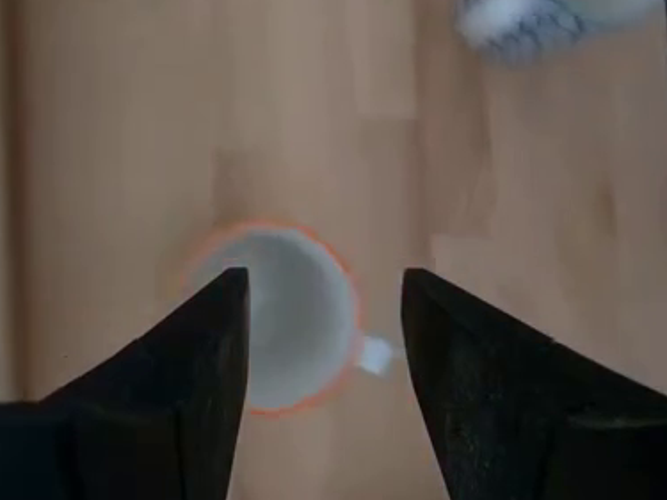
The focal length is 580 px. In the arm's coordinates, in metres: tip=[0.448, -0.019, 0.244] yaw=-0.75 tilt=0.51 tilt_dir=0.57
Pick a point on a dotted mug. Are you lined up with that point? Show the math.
Dotted mug: pixel (271, 317)
Going straight down, the gripper lands at: (243, 290)
Offset right in the image ≈ 0.010 m
Offset up in the image ≈ -0.014 m
Image right, in the arm's axes = (cos(yaw), sin(yaw)) = (cos(-0.75), sin(-0.75)) = (0.732, -0.682)
Image up, in the arm's axes = (-sin(yaw), cos(yaw)) = (0.682, 0.732)
Move = offset right × image right + offset up × image up = 0.010 × (0.732, -0.682) + (-0.014) × (0.682, 0.732) = (-0.002, -0.017) m
Goal = tip + move = (0.448, -0.019) + (-0.002, -0.017) = (0.446, -0.036) m
Length of the move = √((-0.002)² + (-0.017)²) = 0.017 m
Lined up (within 0.02 m)? 0.017 < 0.02, so yes
